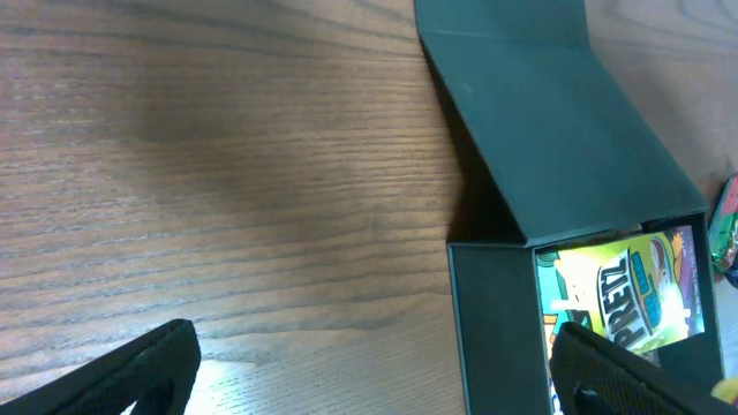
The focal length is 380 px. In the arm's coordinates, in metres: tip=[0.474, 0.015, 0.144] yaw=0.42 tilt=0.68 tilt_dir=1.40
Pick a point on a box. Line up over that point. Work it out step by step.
Box: at (590, 180)
Going straight down, the gripper lands at: (269, 282)
Gap right in the image: about 0.203 m
Gap up in the image: about 0.069 m
Image right, in the arm's axes = (cos(yaw), sin(yaw)) = (cos(0.42), sin(0.42)) = (0.913, 0.408)
Image up, in the arm's axes = (-sin(yaw), cos(yaw)) = (-0.408, 0.913)
Move = gap right * image right + gap up * image up = 0.203 * (0.913, 0.408) + 0.069 * (-0.408, 0.913) = (0.157, 0.146) m
New position = tip + move = (0.474, 0.015) + (0.157, 0.146) = (0.631, 0.161) m
Distance to move = sqrt(0.157^2 + 0.146^2) = 0.214 m
Lined up to begin with (within 0.02 m)? 0.214 >= 0.02, so no
